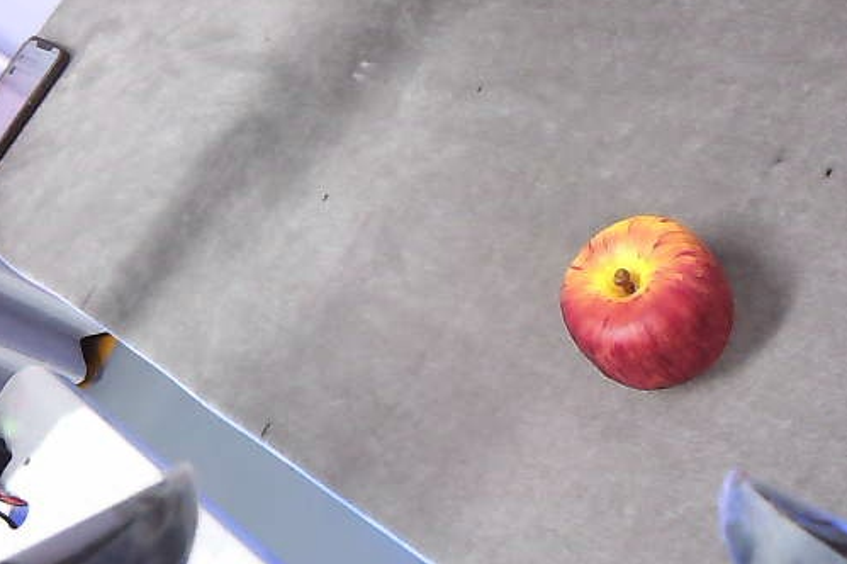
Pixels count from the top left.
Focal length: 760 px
**Work out whether the phone or the apple is the more distant one. Tell me briefly.**
Of the phone and the apple, the camera is farther from the phone.

**Compared to 3 centimeters, is the apple wider? (Y/N)**
Y

